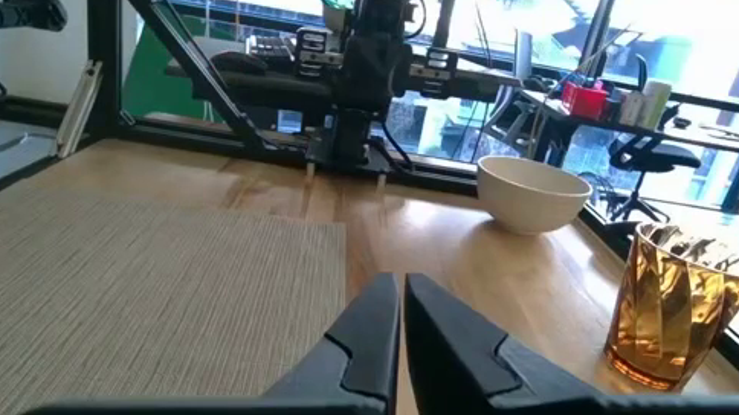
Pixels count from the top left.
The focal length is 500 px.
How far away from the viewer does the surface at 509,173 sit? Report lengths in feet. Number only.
2.4

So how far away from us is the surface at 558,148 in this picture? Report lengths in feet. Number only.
9.8

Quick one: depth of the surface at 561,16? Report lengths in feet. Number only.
11.5

